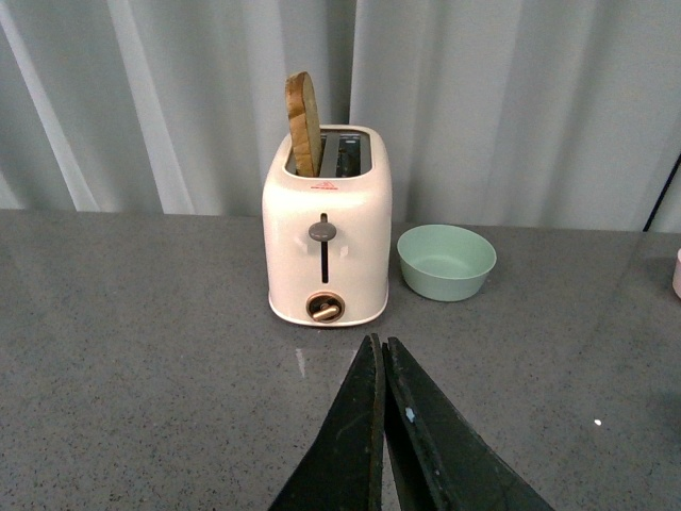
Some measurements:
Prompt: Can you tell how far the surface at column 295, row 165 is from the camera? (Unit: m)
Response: 0.445 m.

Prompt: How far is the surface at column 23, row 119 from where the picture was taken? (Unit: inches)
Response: 24.9 in.

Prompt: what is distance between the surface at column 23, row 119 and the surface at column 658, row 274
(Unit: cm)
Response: 93.6 cm.

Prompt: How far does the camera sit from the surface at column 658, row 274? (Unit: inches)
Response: 22.3 in.

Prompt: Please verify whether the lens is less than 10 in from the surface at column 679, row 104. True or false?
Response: False.

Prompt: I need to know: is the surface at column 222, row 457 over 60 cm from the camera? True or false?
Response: False.

